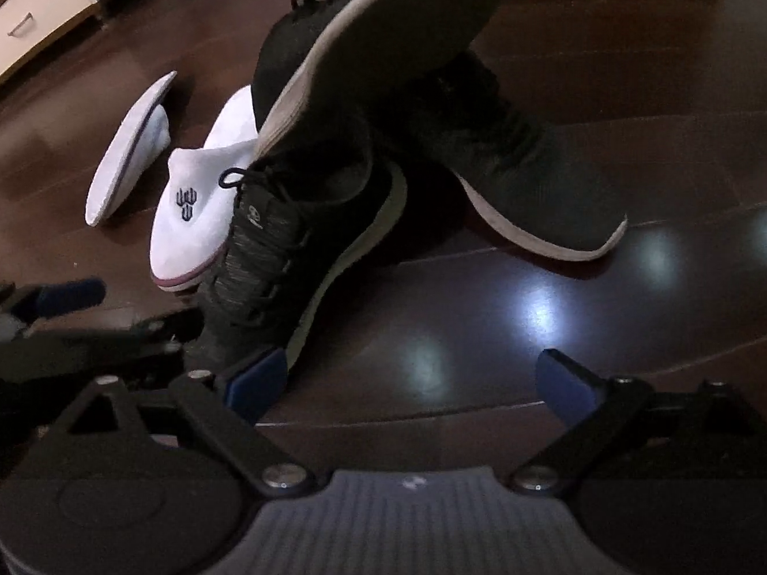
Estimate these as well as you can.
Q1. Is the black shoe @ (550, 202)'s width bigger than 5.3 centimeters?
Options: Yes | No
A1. Yes

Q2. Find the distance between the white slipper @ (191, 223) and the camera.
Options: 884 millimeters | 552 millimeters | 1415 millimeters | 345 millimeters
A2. 345 millimeters

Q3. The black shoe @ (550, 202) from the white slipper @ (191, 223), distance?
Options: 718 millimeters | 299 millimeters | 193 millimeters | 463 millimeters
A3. 299 millimeters

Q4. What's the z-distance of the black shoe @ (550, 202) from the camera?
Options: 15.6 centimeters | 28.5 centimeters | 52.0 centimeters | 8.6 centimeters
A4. 28.5 centimeters

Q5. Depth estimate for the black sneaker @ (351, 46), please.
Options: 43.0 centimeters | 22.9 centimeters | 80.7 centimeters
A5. 22.9 centimeters

